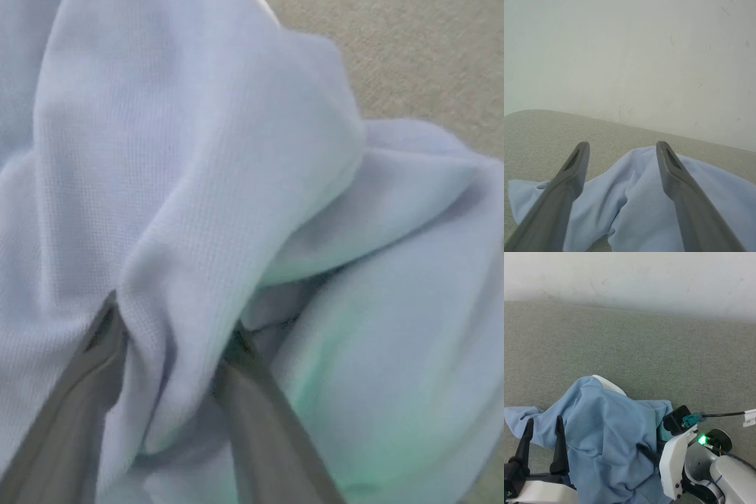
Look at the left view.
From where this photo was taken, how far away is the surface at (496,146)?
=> About 5.7 in.
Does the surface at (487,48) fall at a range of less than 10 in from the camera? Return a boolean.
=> True
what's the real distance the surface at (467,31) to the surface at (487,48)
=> About 0.5 in.
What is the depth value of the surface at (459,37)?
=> About 6.6 in.
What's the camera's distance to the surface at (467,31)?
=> About 6.7 in.
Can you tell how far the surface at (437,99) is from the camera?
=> About 6.1 in.
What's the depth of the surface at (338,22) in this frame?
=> About 7.0 in.
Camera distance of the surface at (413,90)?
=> About 6.2 in.
